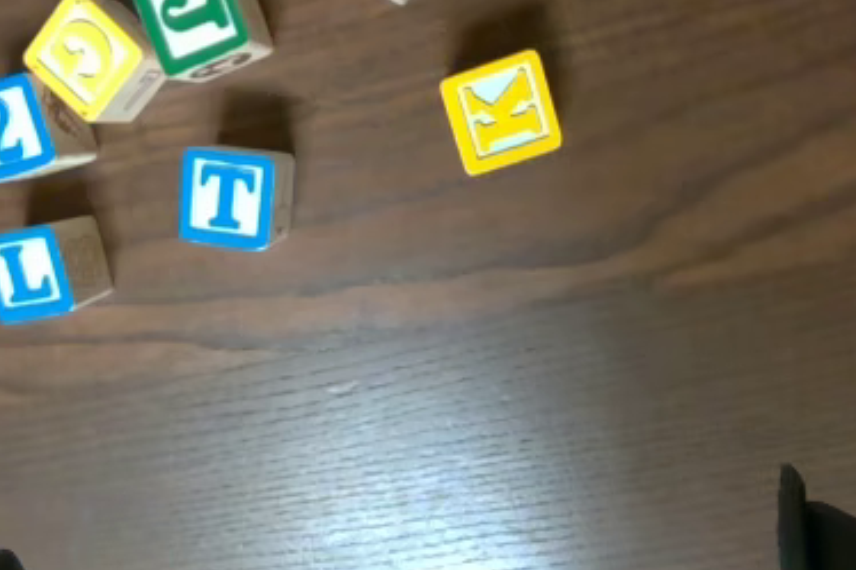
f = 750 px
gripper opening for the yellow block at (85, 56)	1.2 inches.
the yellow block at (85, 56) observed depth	9.2 inches.
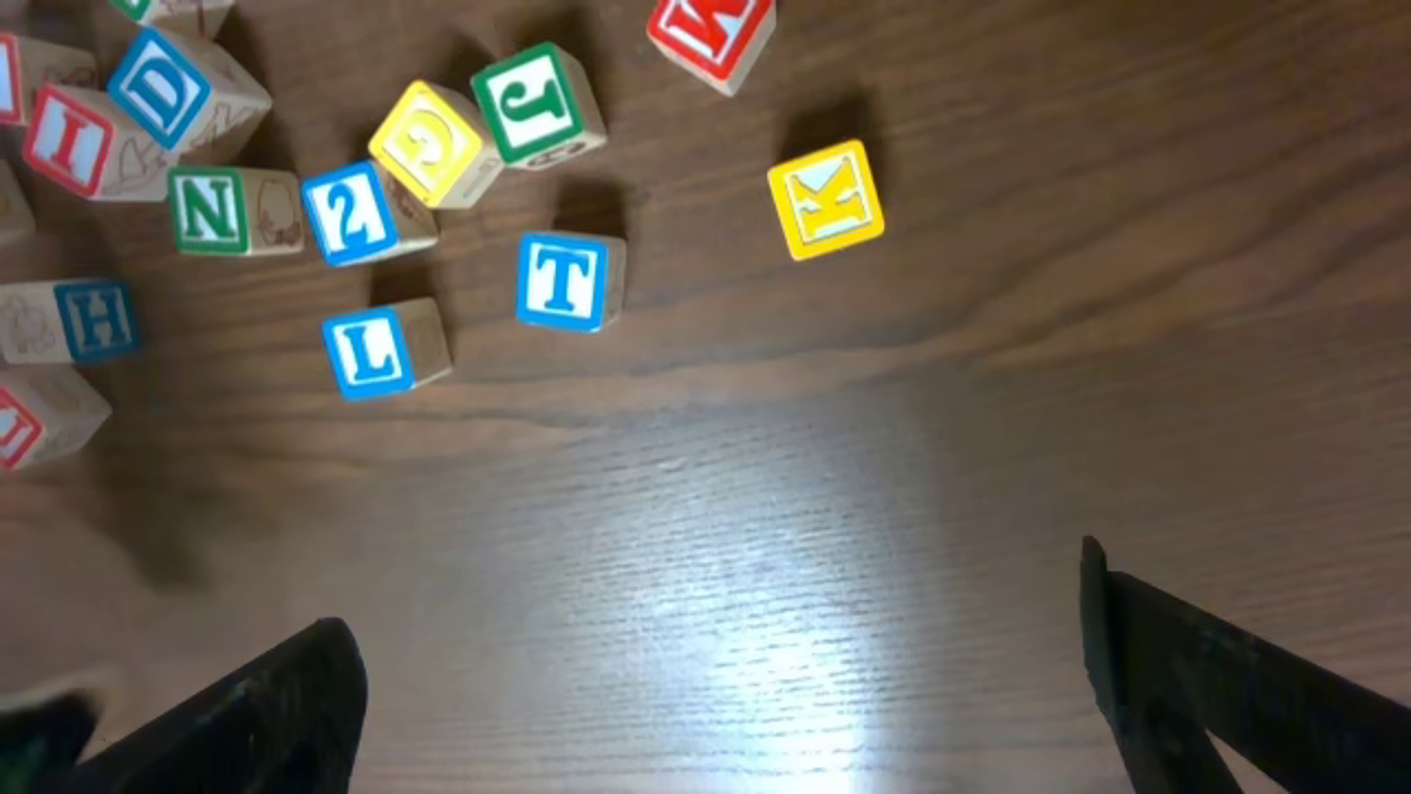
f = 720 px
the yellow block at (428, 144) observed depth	9.3 inches.
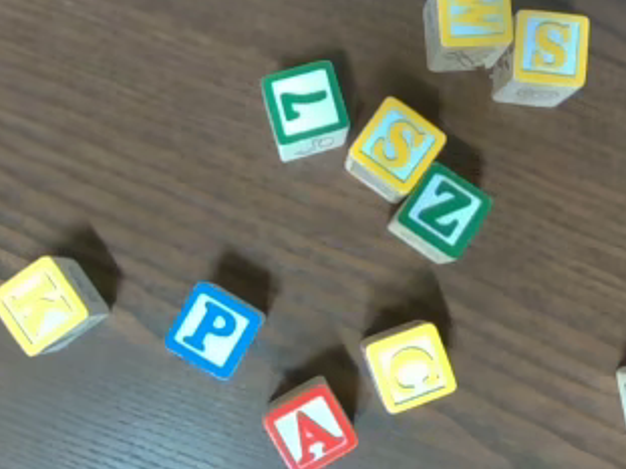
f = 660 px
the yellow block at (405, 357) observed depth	10.4 inches.
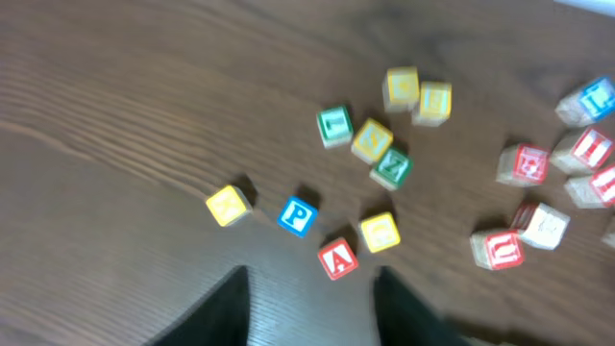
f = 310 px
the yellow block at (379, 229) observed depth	11.8 inches.
